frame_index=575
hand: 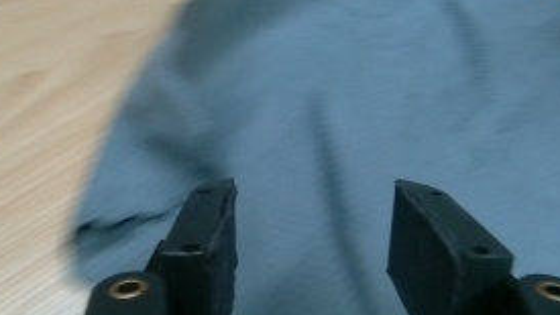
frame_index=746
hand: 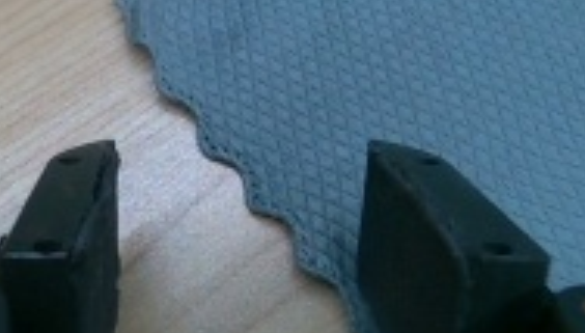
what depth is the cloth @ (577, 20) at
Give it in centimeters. ~13.9 cm
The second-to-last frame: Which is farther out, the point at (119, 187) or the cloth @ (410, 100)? the cloth @ (410, 100)
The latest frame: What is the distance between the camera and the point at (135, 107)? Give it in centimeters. ~12.2 cm
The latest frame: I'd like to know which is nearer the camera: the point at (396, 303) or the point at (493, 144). the point at (396, 303)
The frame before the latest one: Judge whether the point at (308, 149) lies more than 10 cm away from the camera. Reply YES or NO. YES
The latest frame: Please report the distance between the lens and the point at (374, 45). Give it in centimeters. ~13.3 cm
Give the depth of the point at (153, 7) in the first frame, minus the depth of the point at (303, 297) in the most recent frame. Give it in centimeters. 8.6 cm
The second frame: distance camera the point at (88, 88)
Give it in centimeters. ~12.3 cm
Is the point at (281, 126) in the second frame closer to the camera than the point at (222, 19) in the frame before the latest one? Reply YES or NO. YES
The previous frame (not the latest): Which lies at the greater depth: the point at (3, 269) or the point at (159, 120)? the point at (159, 120)
